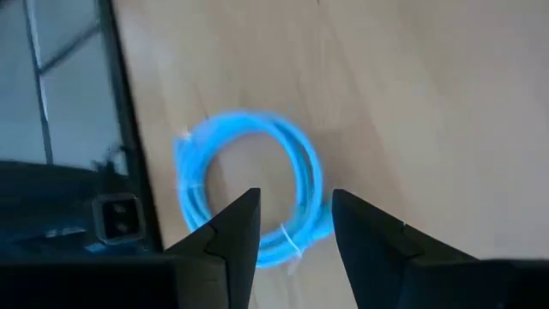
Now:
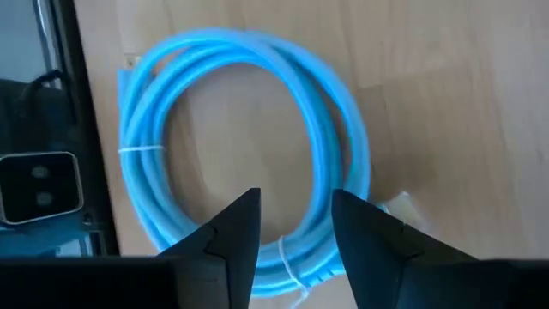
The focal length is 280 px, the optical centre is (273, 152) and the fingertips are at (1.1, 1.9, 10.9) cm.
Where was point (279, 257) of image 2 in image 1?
[283, 230]
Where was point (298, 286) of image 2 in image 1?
[295, 250]
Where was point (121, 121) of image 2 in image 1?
[177, 171]
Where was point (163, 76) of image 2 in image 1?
[207, 142]
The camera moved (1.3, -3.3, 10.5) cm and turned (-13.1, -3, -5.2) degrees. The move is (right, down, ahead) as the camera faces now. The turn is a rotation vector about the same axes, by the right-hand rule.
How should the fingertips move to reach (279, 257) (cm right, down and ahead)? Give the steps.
Match in image 1: (283, 230)
Lens distortion: small
With the camera's turn undone = (283, 230) rotated by (13.1, 3, 5.2) degrees = (293, 165)
Disparity in y = 165 - 257 = -92 px
Pixels from centre = 165 - 152 = 13 px
Depth = (focal length * move down - pixels from centre * move ahead) / disparity = (280 * (-3.3) - 13 * 10.5) / (-92) = (-924 - 136.5) / (-92) = -1060.5 / (-92) = 11.5 cm
Right of the camera = (x - centre x) * depth / focal length = (279 - 273) * 11.5 / 280 = 0.2 cm
Down from the camera = (y - centre y) * depth / focal length = (257 - 152) * 11.5 / 280 = 4.3 cm
Offset = (right, down, depth) - fingertips = (0.2, 4.3, 11.5) - (1.1, 1.9, 10.9) = (-0.9, 2.4, 0.6) cm
Between the fingers? no
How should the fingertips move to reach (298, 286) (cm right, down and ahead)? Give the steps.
Match in image 1: (295, 250)
Lens distortion: small
With the camera's turn undone = (295, 250) rotated by (13.1, 3, 5.2) degrees = (303, 185)
Disparity in y = 185 - 286 = -101 px
Pixels from centre = 185 - 152 = 33 px
Depth = (focal length * move down - pixels from centre * move ahead) / disparity = (280 * (-3.3) - 33 * 10.5) / (-101) = (-924 - 346.5) / (-101) = -1270.5 / (-101) = 12.6 cm
Right of the camera = (x - centre x) * depth / focal length = (298 - 273) * 12.6 / 280 = 1.1 cm
Down from the camera = (y - centre y) * depth / focal length = (286 - 152) * 12.6 / 280 = 6.0 cm
Offset = (right, down, depth) - fingertips = (1.1, 6.0, 12.6) - (1.1, 1.9, 10.9) = (0.0, 4.1, 1.7) cm
Between the fingers? no
